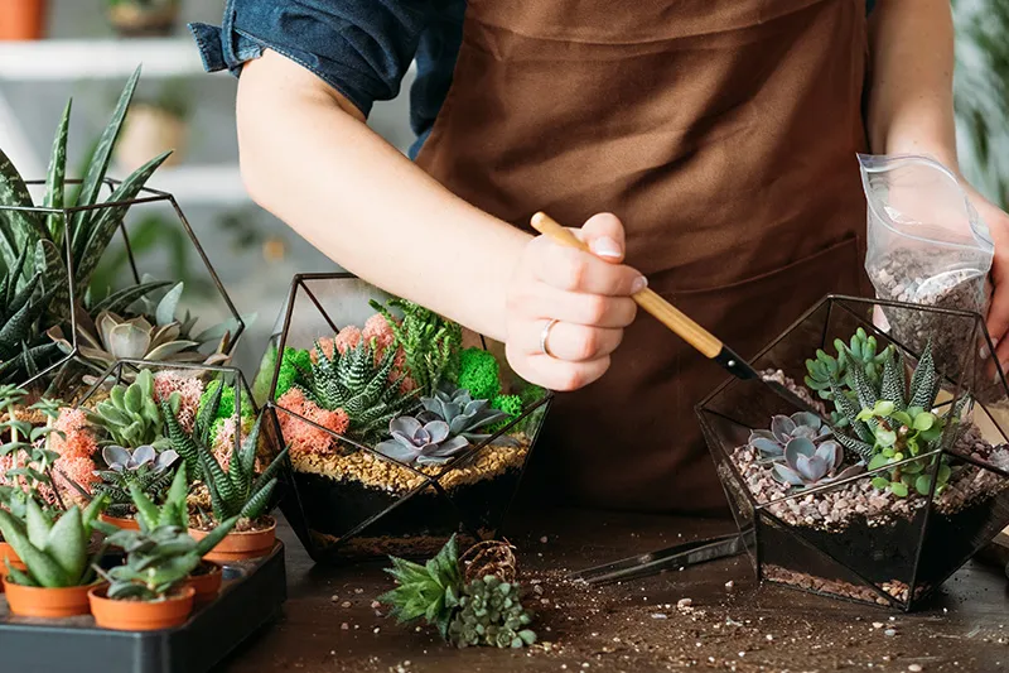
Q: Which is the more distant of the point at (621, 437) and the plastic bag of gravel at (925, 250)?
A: the point at (621, 437)
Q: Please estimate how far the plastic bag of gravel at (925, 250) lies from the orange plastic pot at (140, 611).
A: 563 millimetres
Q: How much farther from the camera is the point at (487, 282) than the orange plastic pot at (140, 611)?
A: 152 millimetres
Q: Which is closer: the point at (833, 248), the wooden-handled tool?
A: the wooden-handled tool
